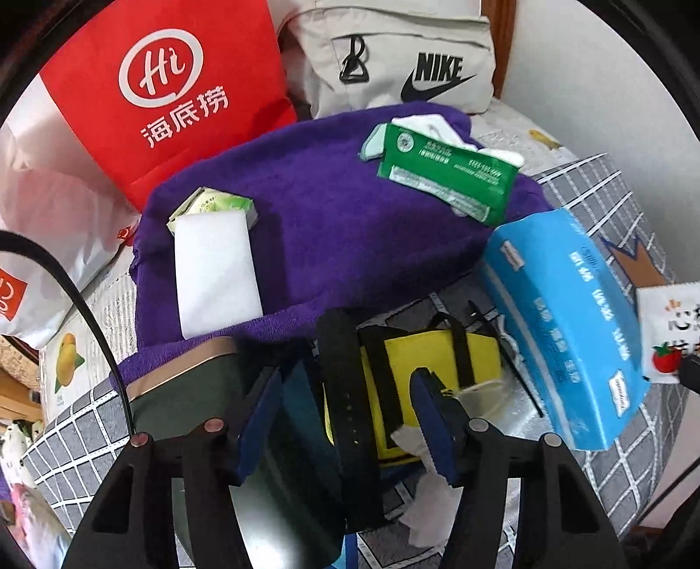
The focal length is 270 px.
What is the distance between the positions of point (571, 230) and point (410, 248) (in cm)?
12.6

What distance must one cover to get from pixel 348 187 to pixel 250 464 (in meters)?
0.23

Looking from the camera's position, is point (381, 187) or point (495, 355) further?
point (381, 187)

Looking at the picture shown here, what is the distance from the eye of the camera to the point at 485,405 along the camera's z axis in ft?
0.42

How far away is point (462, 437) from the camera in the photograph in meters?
0.07

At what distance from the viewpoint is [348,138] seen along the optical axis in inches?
10.09

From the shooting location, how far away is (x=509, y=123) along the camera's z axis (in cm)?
30.2

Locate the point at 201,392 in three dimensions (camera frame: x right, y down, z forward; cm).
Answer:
(-6.6, 4.1, 10.7)

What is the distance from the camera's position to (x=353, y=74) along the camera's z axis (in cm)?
21.5

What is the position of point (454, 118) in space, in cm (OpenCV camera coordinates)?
(12.0, -20.5, 22.7)

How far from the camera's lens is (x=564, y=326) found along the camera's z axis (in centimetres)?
11.3

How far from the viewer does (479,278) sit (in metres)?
0.18

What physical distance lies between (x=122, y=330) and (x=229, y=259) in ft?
0.53

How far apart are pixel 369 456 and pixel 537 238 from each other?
16.0 cm

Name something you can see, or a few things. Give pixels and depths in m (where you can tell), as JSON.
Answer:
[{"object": "black strap", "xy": [345, 394], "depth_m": 0.125}, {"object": "thin white sachet", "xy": [665, 333]}]

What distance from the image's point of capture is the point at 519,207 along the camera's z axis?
0.605ft

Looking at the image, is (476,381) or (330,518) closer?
(330,518)
